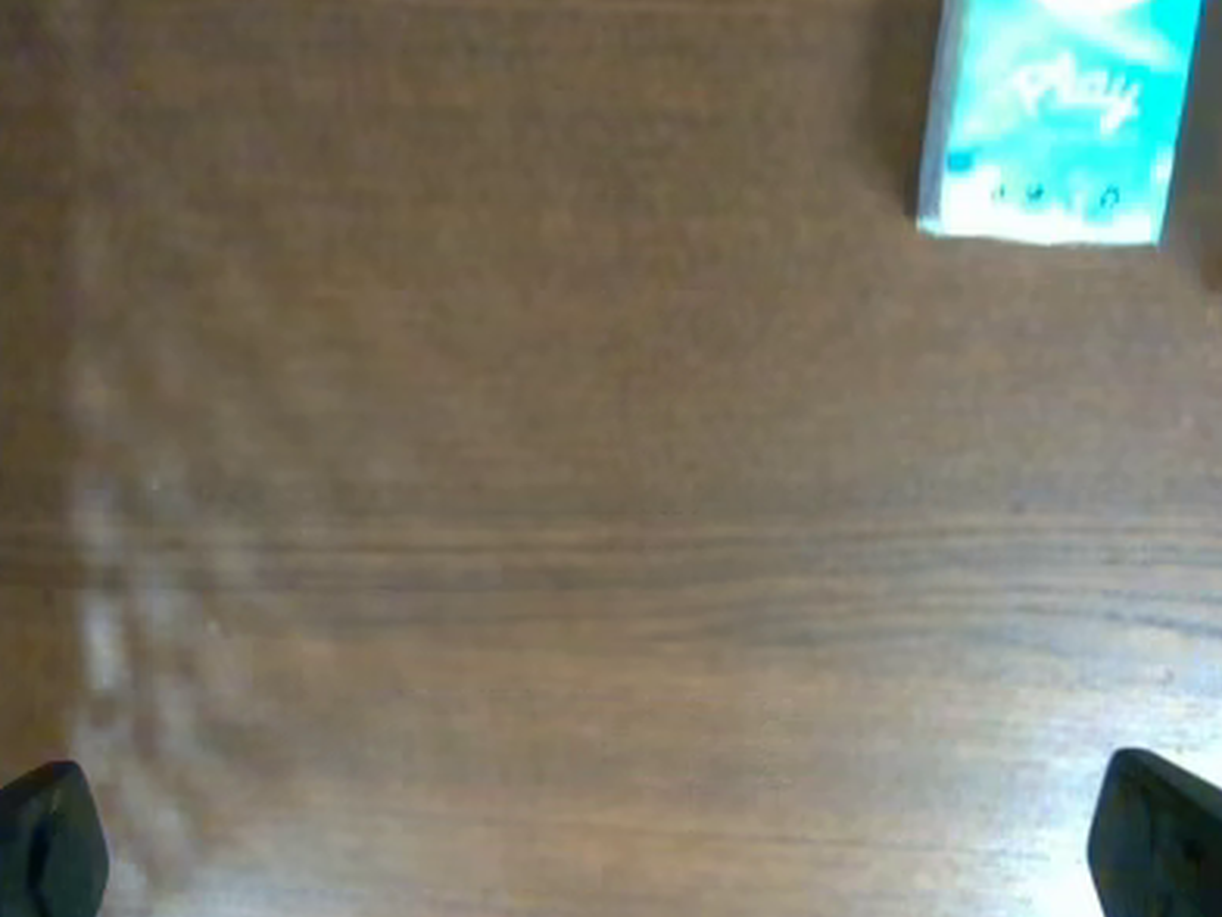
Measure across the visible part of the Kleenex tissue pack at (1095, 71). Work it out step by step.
Actual size ≈ 5.5 cm
Endpoints: (940, 50), (1184, 83)
Size in pixels = √((1184 - 940)² + (83 - 50)²) = 246 px
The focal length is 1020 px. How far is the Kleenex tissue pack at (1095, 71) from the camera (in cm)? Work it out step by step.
Distance = focal length × actual size / size in pixels = 1020 × 5.5 / 246 = 22.8 cm
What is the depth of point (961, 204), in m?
0.24
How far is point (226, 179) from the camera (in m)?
0.28
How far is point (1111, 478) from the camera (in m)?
0.27
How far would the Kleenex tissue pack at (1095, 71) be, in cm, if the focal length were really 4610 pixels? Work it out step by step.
Distance = focal length × actual size / size in pixels = 4610 × 5.5 / 246 = 103.1 cm
